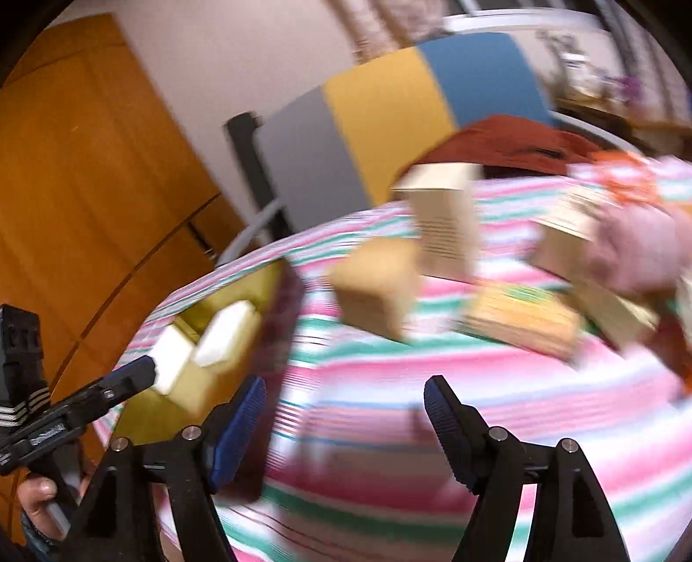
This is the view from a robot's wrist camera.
The depth of point [313, 324] is 11.4 in.
The depth of point [421, 217] is 8.3 in.
Point [465, 333] appears at a camera distance of 7.4 in.
distance from point [421, 217] to point [313, 324] is roughly 6.3 in
Along the camera's viewing axis, point [272, 237] is 49.2 in out.
The distance between the lens and point [383, 128] is 32.3 in.
The distance separating point [272, 237] and point [383, 128] is roughly 28.2 in.
